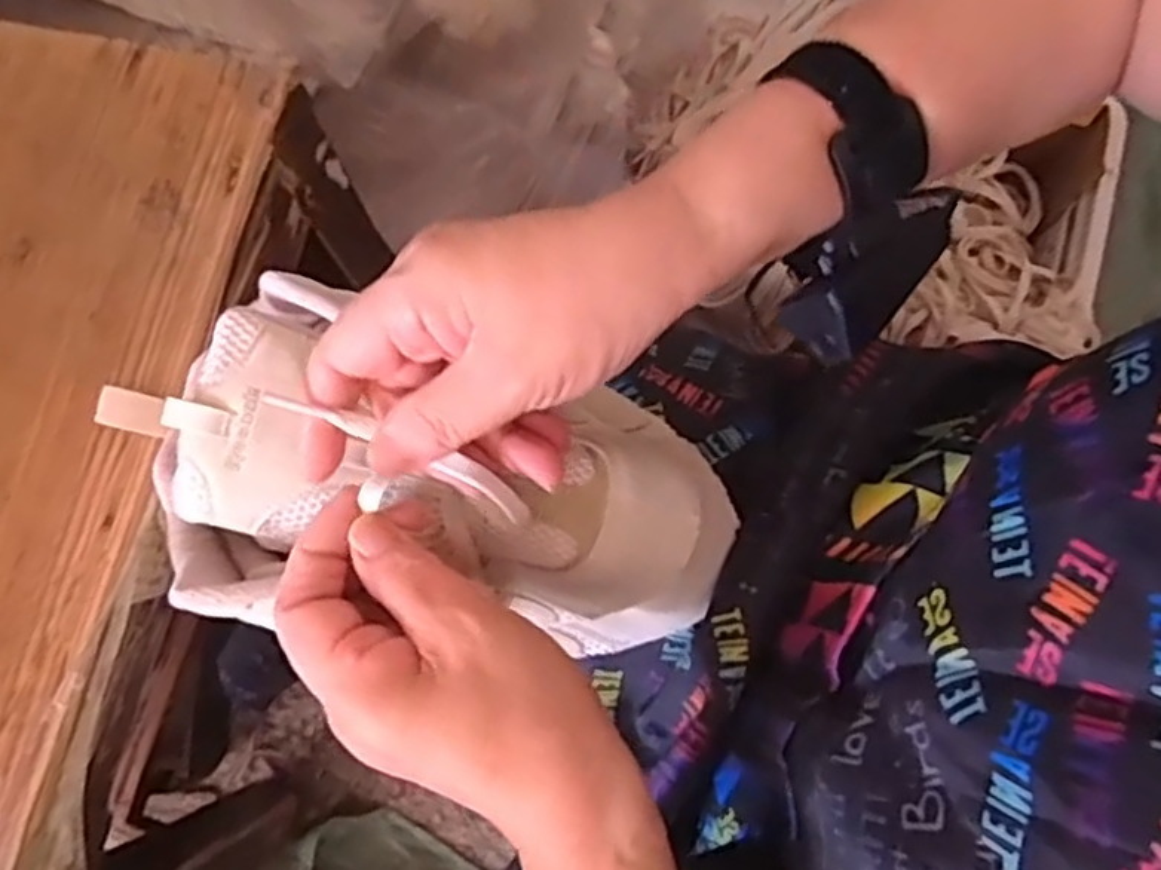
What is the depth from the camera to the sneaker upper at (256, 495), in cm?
36.1
